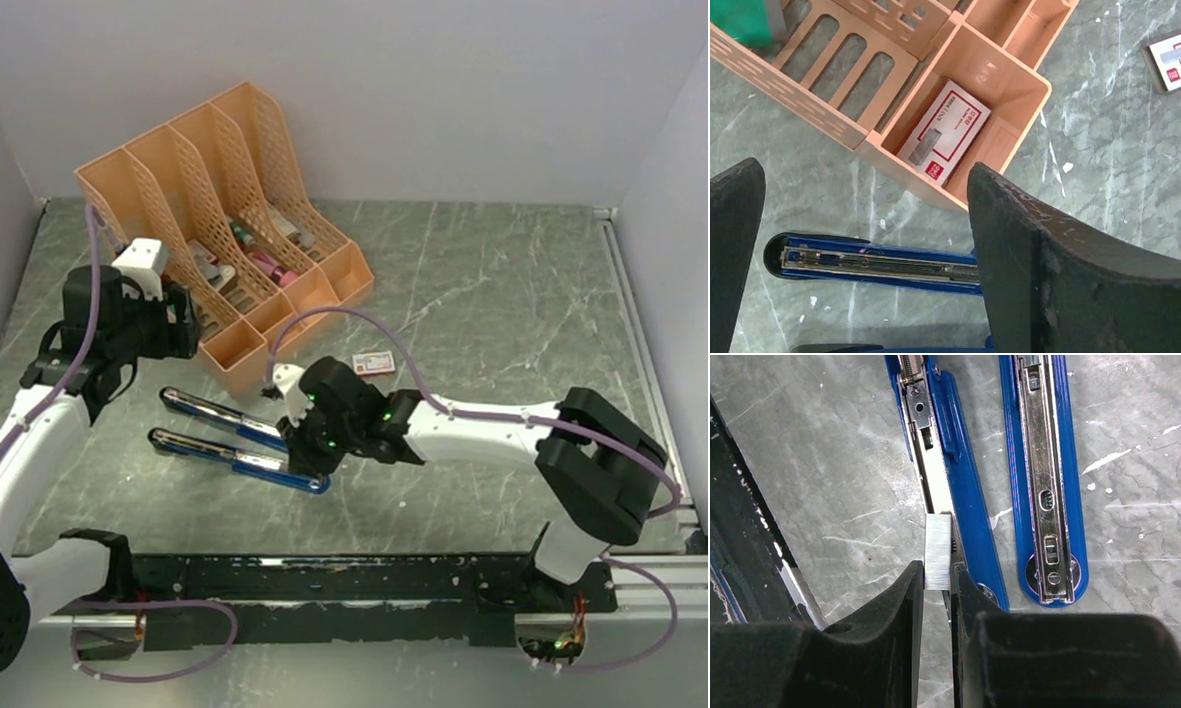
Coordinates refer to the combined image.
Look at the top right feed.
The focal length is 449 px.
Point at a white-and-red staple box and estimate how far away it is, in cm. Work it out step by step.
Position in the image: (945, 132)
Edges: (922, 117), (967, 148)
Size in the image = √((967 − 922)² + (148 − 117)²) = 55 px
Real size ≈ 3.7 cm
Distance = focal length × real size ÷ size in the image = 449 × 3.7 ÷ 55 = 30.2 cm
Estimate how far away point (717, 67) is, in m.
0.31
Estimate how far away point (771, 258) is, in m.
0.28
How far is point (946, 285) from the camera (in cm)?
30.0
